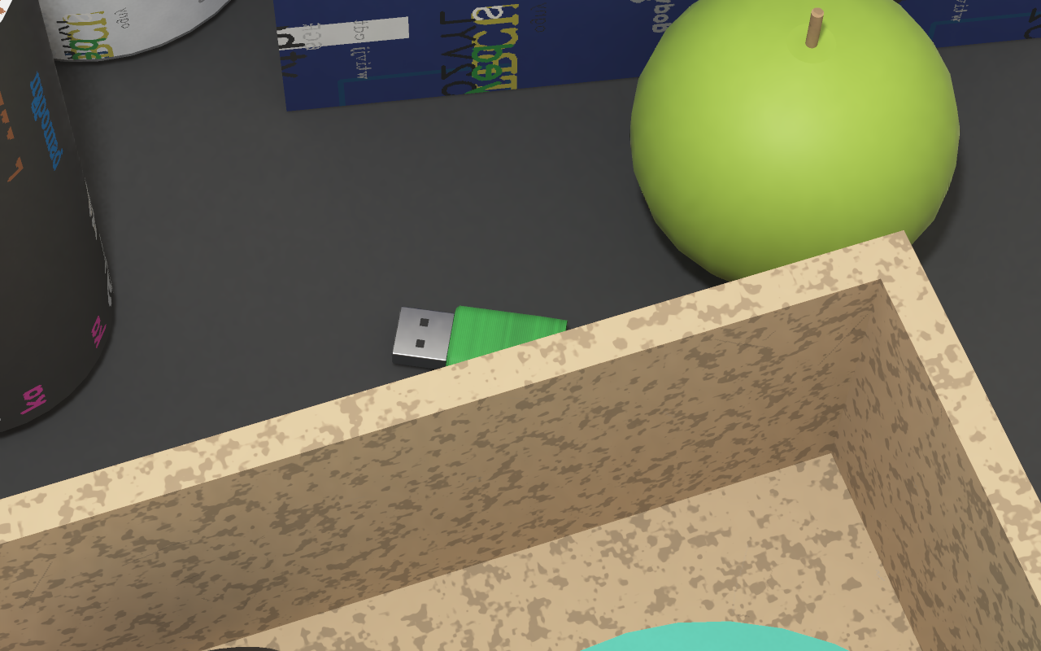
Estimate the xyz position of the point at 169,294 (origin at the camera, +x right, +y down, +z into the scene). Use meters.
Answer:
(-0.077, -0.007, 0.526)

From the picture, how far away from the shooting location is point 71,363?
499mm

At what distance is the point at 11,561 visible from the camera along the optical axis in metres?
0.421

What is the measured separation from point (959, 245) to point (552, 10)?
10.5cm

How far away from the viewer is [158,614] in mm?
461

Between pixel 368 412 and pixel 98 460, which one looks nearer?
pixel 368 412

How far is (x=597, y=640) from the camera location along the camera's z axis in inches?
19.07

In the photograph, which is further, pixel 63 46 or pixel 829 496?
pixel 63 46

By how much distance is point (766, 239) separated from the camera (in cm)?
48.7

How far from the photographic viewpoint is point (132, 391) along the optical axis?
514 millimetres

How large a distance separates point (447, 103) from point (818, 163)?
0.108 metres

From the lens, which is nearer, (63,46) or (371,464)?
(371,464)

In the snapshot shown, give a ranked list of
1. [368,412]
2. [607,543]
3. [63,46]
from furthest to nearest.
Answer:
1. [63,46]
2. [607,543]
3. [368,412]

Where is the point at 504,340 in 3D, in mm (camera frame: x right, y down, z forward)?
(-3, 3, 512)

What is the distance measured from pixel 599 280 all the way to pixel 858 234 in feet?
0.220

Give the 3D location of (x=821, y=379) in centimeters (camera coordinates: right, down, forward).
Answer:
(5.9, 1.1, 47.3)

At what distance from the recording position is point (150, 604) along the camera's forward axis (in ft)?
1.494

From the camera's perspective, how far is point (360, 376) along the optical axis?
1.696ft

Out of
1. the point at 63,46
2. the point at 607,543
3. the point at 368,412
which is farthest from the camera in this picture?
the point at 63,46

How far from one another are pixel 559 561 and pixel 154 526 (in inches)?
3.87

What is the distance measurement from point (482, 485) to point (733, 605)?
0.208 feet

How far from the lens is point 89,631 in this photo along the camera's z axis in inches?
17.98

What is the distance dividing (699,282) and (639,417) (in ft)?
0.254
